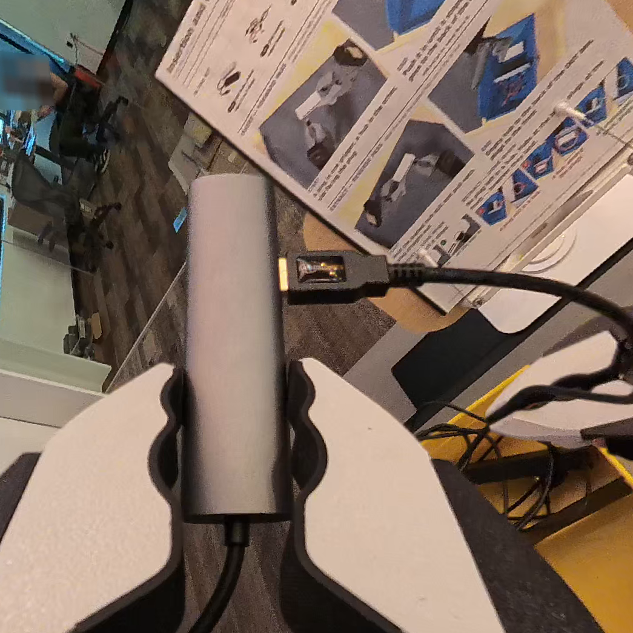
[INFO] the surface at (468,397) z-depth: 29 inches
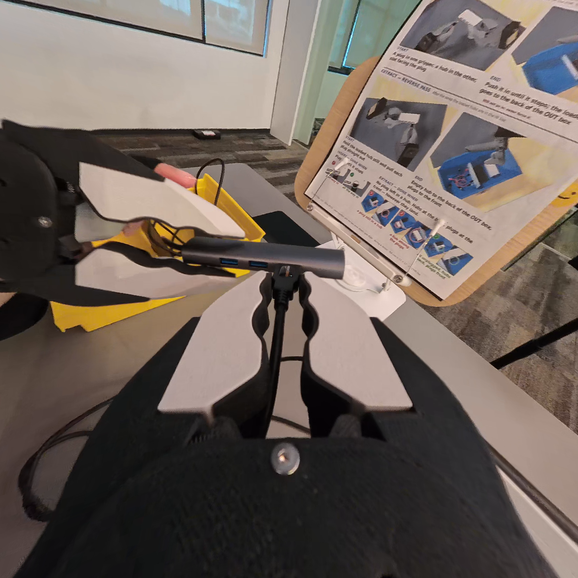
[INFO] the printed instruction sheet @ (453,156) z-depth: 12 inches
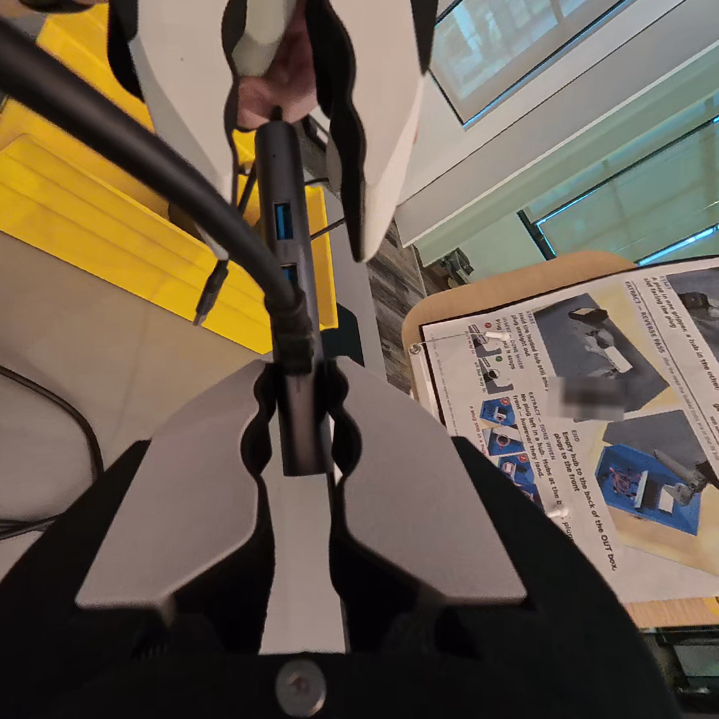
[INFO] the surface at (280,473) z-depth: 17 inches
